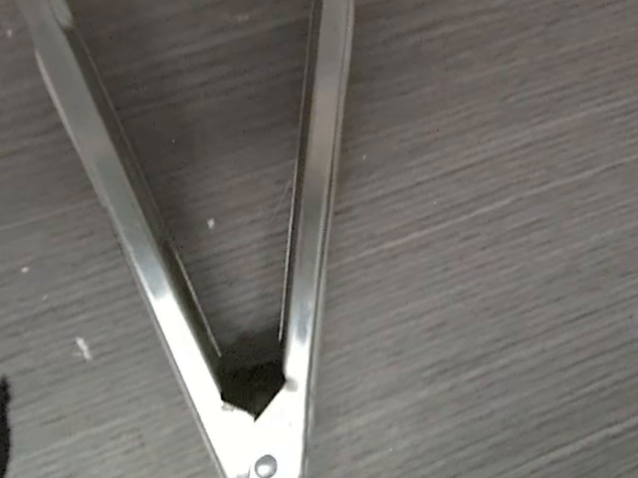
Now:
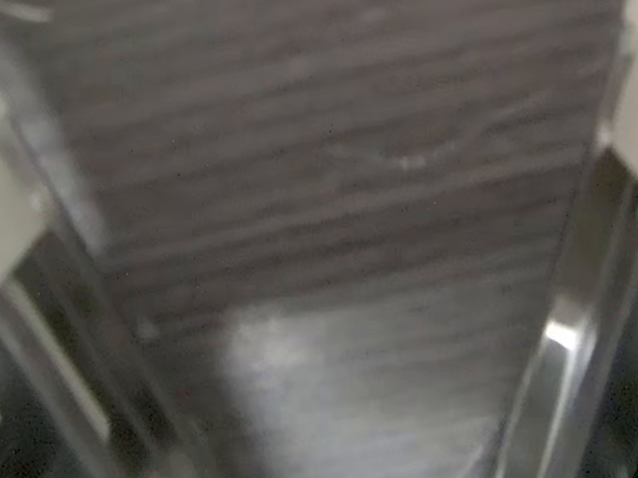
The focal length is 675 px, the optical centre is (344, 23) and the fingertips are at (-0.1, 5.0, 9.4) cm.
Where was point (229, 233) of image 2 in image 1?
[154, 58]
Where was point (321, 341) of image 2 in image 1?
[202, 118]
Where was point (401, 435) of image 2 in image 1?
[246, 175]
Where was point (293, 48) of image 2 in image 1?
out of view
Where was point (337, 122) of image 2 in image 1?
out of view
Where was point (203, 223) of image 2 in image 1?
[141, 53]
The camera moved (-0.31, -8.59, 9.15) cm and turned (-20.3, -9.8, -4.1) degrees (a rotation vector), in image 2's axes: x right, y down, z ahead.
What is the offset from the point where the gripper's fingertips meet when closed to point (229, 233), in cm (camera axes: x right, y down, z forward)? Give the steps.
Same point in image 1: (154, 58)
Lens distortion: small
Corrected for the turn = (154, 58) rotated by (20.3, 9.8, 4.1) degrees = (276, -195)
Shift in y = -195 - 233 = -428 px
Pixels from centre = -195 - 23 = -218 px
Depth = (focal length × move down - pixels from centre × move ahead) / shift = (675 × (-8.59) - (-218) × 9.15) / (-428) = (-5798.25 - (-1994.7)) / (-428) = -3803.55 / (-428) = 8.9 cm
Right of the camera ≈ -1.5 cm
Down from the camera ≈ 2.6 cm
Offset = (right, down, depth) - fingertips = (-1.5, 2.6, 8.9) - (-0.1, 5.0, 9.4) = (-1.4, -2.4, -0.5) cm
If I closed now, would that point be between the fingertips? no
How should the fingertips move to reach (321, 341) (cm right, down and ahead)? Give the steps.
Same point in image 1: (202, 118)
Lens distortion: small
Corrected for the turn = (202, 118) rotated by (20.3, 9.8, 4.1) degrees = (322, -130)
Shift in y = -130 - 341 = -471 px
Pixels from centre = -130 - 23 = -153 px
Depth = (focal length × move down - pixels from centre × move ahead) / shift = (675 × (-8.59) - (-153) × 9.15) / (-471) = (-5798.25 - (-1399.95)) / (-471) = -4398.3 / (-471) = 9.3 cm
Right of the camera ≈ -0.3 cm
Down from the camera ≈ 4.1 cm
Offset = (right, down, depth) - fingertips = (-0.3, 4.1, 9.3) - (-0.1, 5.0, 9.4) = (-0.2, -0.9, -0.1) cm
If I closed now, would that point be between the fingertips? yes
